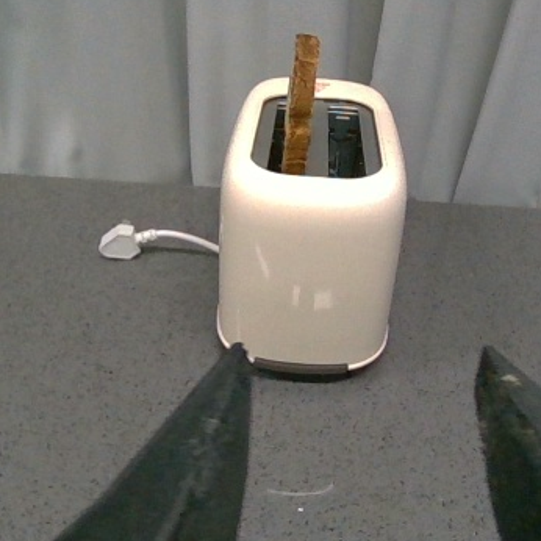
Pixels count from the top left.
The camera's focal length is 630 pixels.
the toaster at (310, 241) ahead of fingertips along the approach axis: 27.6 cm
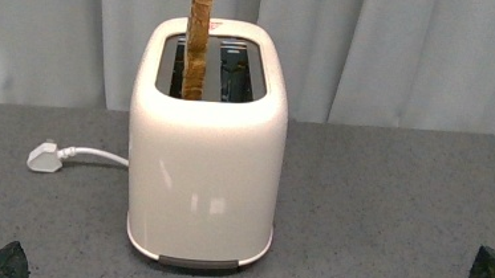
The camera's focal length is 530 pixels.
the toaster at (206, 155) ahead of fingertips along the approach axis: 27.6 cm
